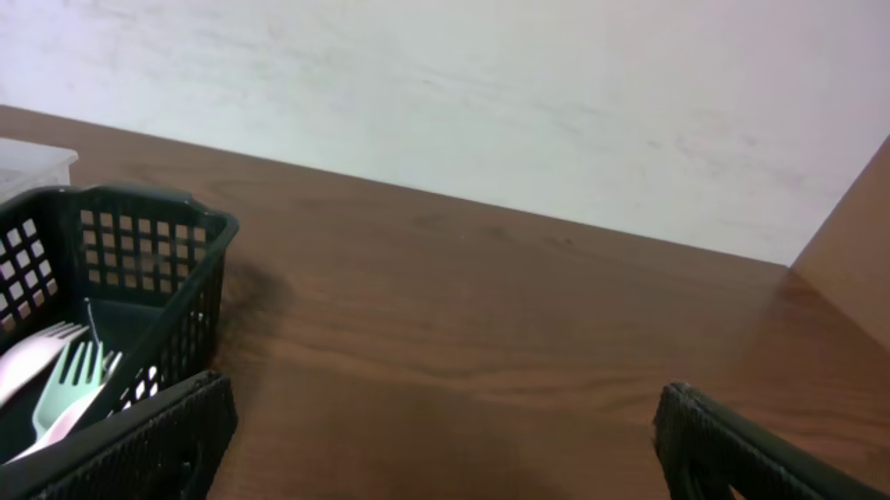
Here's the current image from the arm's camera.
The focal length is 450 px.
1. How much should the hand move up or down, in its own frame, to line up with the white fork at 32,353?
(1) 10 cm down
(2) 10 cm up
1
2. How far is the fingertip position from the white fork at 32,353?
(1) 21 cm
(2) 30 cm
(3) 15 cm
2
